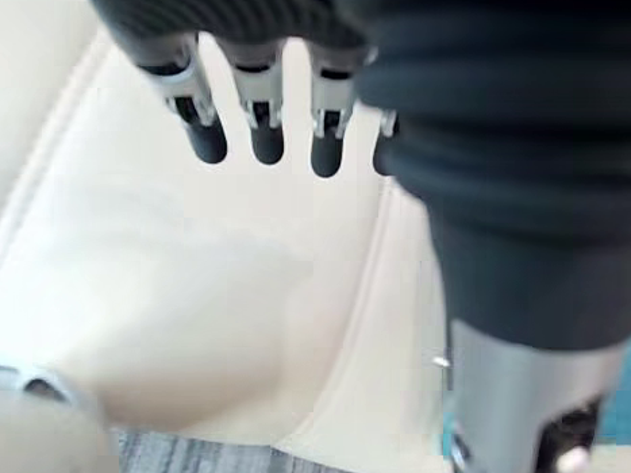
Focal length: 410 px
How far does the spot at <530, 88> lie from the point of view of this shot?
40 mm.

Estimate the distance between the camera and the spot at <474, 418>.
69 mm.

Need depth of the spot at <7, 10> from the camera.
181 mm.

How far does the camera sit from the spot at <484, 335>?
60 mm.

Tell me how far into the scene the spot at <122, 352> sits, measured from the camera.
181 mm.

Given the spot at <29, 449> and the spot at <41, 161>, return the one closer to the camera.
The spot at <29, 449>.

